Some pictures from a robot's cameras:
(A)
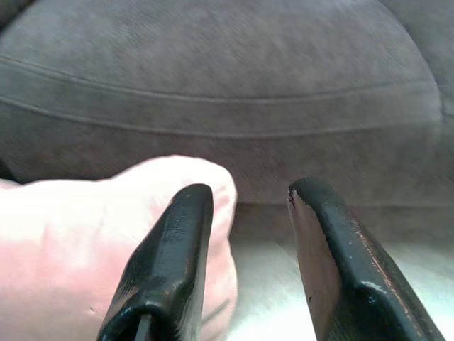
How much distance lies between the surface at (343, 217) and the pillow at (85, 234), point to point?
10.6 inches
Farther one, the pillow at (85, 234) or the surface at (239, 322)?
the surface at (239, 322)
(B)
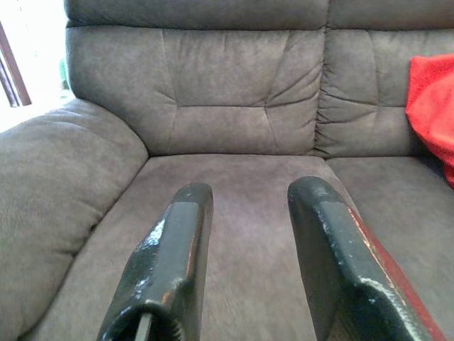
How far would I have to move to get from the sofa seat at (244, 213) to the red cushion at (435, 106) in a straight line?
20.4 inches
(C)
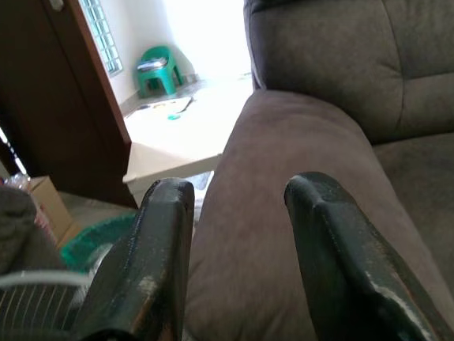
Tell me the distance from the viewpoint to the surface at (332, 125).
22.8 inches
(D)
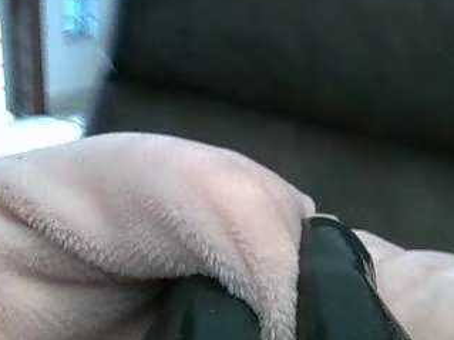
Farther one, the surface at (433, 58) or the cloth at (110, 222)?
the surface at (433, 58)
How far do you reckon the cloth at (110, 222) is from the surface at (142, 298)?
0.5 inches
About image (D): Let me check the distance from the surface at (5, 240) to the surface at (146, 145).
1.0 inches
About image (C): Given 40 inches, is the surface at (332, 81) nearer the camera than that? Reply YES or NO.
YES
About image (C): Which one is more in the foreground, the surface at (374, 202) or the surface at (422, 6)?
the surface at (374, 202)
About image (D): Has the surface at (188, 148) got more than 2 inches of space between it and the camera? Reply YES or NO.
YES
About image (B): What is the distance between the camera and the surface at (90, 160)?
21.6 inches
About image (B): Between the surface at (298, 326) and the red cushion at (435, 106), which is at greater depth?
the red cushion at (435, 106)
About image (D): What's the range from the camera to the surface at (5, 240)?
3.1 inches
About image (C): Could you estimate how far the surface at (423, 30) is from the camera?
25.2 inches
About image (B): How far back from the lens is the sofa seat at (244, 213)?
19.5 inches
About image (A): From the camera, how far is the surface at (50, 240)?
10.7 inches
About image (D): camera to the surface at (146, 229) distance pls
3.0 inches
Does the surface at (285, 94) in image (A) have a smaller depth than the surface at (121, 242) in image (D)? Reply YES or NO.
NO
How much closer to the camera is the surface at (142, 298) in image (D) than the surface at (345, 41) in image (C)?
22.8 inches
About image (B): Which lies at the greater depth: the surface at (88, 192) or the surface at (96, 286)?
the surface at (88, 192)
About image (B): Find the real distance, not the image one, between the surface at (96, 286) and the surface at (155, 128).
16.3 inches
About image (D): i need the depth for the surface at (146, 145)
3.3 inches
